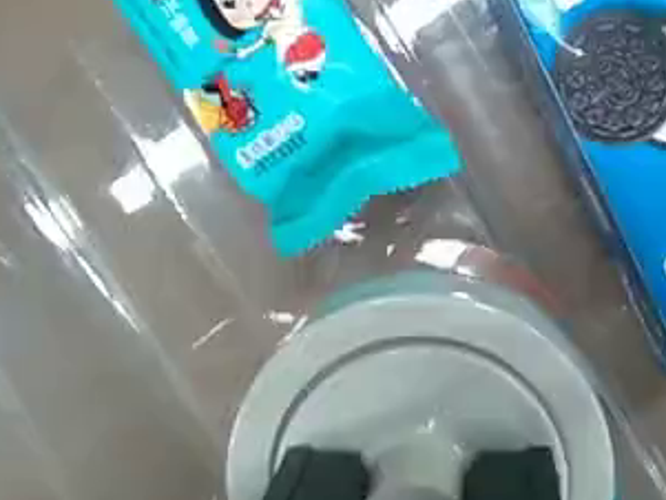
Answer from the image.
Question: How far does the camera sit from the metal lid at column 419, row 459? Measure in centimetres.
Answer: 14.7 centimetres

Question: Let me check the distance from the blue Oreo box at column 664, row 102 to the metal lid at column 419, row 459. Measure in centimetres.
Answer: 14.7 centimetres

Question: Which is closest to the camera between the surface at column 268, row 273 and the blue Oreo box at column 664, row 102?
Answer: the blue Oreo box at column 664, row 102

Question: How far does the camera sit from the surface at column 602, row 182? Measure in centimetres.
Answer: 24.6 centimetres

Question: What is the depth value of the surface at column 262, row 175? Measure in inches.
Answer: 8.6 inches

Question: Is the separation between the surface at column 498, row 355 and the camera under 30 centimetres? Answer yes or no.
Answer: yes

